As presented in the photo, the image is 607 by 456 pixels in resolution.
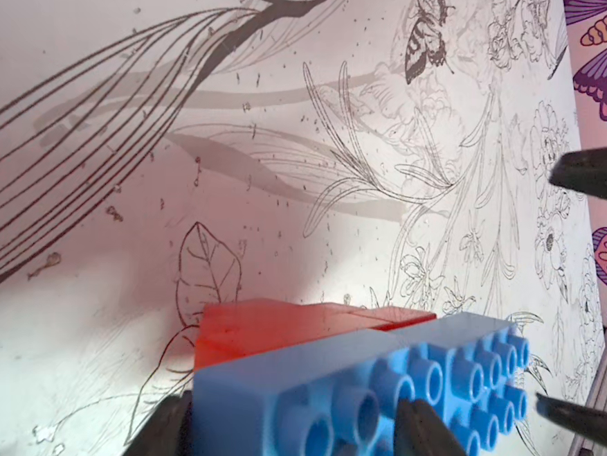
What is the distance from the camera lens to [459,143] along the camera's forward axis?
1.058 ft

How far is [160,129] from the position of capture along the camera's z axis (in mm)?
153

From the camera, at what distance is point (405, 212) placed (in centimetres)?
27.0

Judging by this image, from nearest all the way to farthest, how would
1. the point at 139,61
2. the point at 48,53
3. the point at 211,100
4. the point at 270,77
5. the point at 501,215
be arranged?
the point at 48,53
the point at 139,61
the point at 211,100
the point at 270,77
the point at 501,215

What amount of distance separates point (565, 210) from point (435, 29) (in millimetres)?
318

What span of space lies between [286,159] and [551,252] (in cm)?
38.4

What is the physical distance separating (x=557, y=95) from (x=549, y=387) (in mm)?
283

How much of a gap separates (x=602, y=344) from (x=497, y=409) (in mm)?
588

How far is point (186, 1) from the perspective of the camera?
0.157 m

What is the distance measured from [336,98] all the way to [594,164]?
0.401 feet

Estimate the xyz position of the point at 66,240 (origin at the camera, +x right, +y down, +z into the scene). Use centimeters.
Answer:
(-6.8, 0.3, 13.4)

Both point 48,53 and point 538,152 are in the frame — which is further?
point 538,152

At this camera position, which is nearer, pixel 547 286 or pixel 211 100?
pixel 211 100

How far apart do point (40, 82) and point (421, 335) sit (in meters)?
0.123

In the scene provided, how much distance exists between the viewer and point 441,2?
0.302 metres

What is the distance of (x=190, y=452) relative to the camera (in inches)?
3.46

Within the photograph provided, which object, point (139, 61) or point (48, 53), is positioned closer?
point (48, 53)

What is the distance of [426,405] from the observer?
0.093 meters

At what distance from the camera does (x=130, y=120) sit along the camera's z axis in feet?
0.476

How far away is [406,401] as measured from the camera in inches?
3.79

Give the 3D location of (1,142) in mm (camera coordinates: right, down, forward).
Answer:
(-79, -21, 120)

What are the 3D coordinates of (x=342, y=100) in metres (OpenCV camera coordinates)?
(0.019, -0.060, 0.225)

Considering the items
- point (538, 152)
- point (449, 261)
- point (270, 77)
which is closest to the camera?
point (270, 77)
